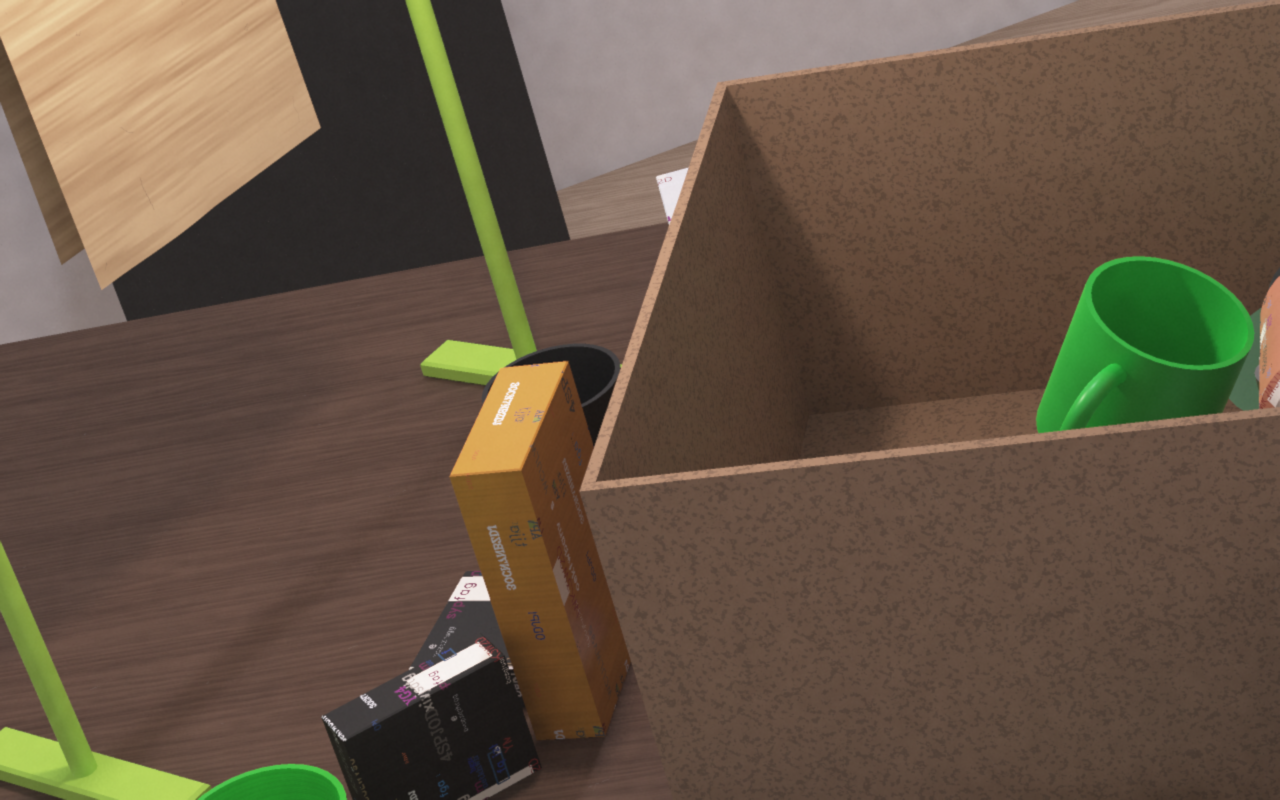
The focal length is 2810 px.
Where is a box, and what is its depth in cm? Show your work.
Pixel: (542, 549)
Opposite edges: (505, 368), (569, 738)
Apparent span = √((569 - 505)² + (738 - 368)²) = 375 px
Real span ≈ 19.2 cm
Depth = focal length · real span / apparent span = 2810 · 19.2 / 375 = 143.9 cm
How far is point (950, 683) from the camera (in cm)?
124.1
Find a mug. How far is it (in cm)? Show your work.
Pixel: (1157, 326)
Opposite edges: (1067, 332), (1229, 393)
Apparent span = √((1229 - 1067)² + (393 - 332)²) = 173 px
Real span ≈ 7.9 cm
Depth = focal length · real span / apparent span = 2810 · 7.9 / 173 = 128.3 cm
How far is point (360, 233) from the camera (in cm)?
312.8
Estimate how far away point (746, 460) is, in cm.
149.0
